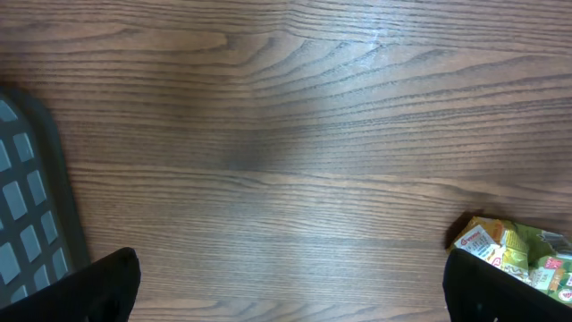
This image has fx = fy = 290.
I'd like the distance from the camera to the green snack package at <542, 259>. ~26.8 cm.
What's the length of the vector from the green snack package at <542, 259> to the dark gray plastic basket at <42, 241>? ~44.7 cm.
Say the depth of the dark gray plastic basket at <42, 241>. ~24.3 cm.
